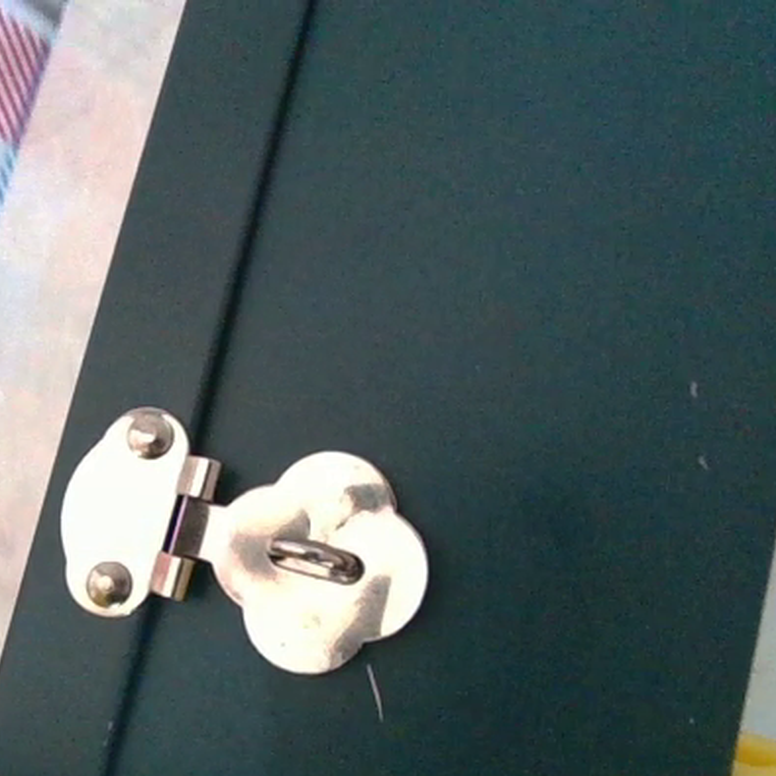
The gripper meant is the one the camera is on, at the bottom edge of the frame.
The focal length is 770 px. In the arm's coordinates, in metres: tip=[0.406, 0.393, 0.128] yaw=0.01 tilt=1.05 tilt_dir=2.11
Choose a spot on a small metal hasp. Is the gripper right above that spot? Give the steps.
Small metal hasp: at (319, 558)
Where the gripper would land: (297, 765)
Gap right in the picture ≈ 0.014 m
Gap up in the picture ≈ 0.021 m
Picture right, in the arm's axes = (cos(yaw), sin(yaw)) = (cos(0.01), sin(0.01)) = (1.000, 0.010)
Picture up, in the arm's axes = (-sin(yaw), cos(yaw)) = (-0.010, 1.000)
Move = gap right × picture right + gap up × picture up = 0.014 × (1.000, 0.010) + 0.021 × (-0.010, 1.000) = (0.014, 0.021) m
Target = tip + move = (0.406, 0.393) + (0.014, 0.021) = (0.420, 0.414) m
Length of the move = √(0.014² + 0.021²) = 0.025 m
Lined up (within 0.02 m)? 0.025 ≥ 0.02, so no
